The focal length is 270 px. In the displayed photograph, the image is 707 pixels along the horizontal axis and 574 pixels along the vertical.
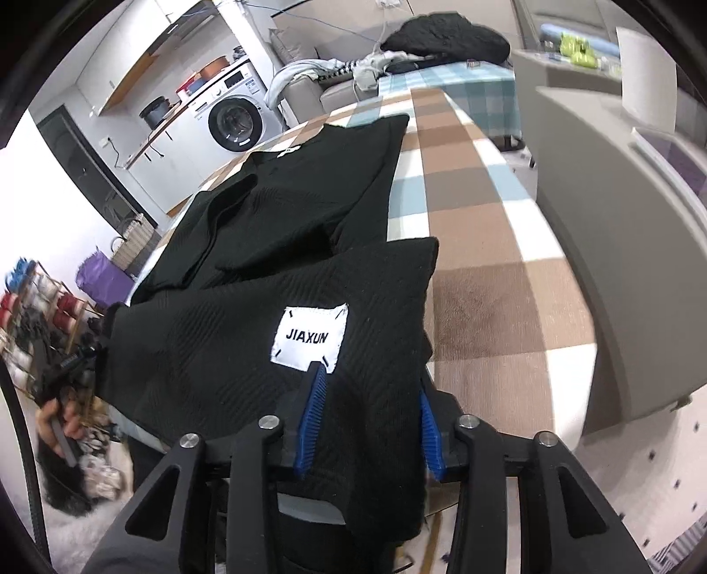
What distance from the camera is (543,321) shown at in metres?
0.134

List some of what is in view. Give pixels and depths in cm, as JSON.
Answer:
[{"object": "white label", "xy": [309, 337], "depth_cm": 15.8}]

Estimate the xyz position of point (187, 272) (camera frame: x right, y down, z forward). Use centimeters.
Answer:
(-23.2, -4.0, 30.0)

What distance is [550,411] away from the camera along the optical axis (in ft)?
0.351

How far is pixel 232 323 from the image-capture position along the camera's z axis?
18.7cm

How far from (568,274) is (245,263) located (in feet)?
0.875

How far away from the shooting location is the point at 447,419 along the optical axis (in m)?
0.079

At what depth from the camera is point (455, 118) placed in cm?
31.5

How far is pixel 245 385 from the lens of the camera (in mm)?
160

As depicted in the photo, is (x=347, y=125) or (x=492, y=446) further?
(x=347, y=125)

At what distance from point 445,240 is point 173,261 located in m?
0.386

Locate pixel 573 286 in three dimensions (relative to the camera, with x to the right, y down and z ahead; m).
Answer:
(0.137, -0.011, 0.136)

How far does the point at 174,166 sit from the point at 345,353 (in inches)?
122.18

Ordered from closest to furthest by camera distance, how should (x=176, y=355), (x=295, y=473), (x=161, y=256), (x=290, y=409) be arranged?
(x=295, y=473), (x=290, y=409), (x=176, y=355), (x=161, y=256)

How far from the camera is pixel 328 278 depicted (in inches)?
6.71

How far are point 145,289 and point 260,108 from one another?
1.975 metres

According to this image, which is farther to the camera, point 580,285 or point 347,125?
point 347,125

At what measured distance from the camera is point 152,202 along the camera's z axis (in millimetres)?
2382
